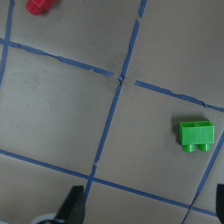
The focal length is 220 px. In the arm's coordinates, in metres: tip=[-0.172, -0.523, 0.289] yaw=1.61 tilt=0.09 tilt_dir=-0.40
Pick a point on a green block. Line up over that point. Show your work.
Green block: pixel (197, 136)
Spot straight below the gripper: (144, 112)
Offset right in the image ~ 0.101 m
Offset up in the image ~ -0.041 m
Image right, in the arm's axes = (cos(yaw), sin(yaw)) = (cos(1.61), sin(1.61)) = (-0.039, 0.999)
Image up, in the arm's axes = (-sin(yaw), cos(yaw)) = (-0.999, -0.039)
Move = offset right * image right + offset up * image up = 0.101 * (-0.039, 0.999) + (-0.041) * (-0.999, -0.039) = (0.037, 0.102) m
Target = tip + move = (-0.172, -0.523) + (0.037, 0.102) = (-0.135, -0.421) m
Length of the move = sqrt(0.037**2 + 0.102**2) = 0.109 m
Lined up before the move (within 0.02 m)? 0.109 >= 0.02, so no
